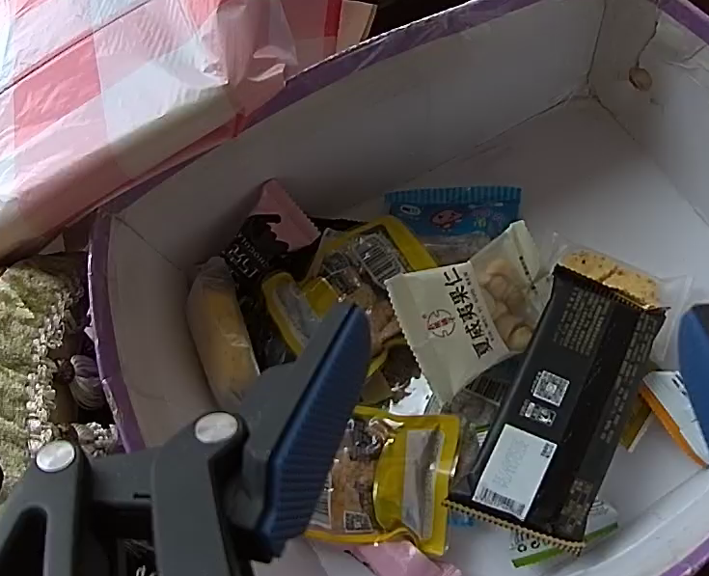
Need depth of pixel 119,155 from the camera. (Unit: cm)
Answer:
Around 24.1 cm.
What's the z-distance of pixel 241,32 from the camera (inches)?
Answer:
Around 9.5 in.
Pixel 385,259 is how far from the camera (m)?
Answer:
Around 0.305 m.
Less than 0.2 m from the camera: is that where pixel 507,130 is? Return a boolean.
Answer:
False
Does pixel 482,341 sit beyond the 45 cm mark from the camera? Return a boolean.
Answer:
False
